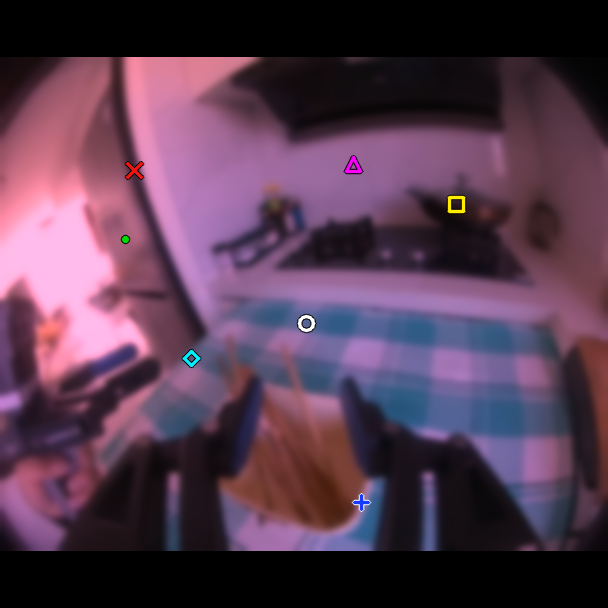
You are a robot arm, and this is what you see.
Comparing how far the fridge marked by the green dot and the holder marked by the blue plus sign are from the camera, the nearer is the holder.
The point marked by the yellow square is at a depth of 422 mm.
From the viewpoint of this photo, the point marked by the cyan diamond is 541 mm away.
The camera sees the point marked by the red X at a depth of 486 mm.
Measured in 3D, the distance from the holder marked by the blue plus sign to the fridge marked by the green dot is 1196 mm.
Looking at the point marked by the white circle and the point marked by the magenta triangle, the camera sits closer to the point marked by the white circle.
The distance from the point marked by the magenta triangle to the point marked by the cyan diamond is 948 mm.
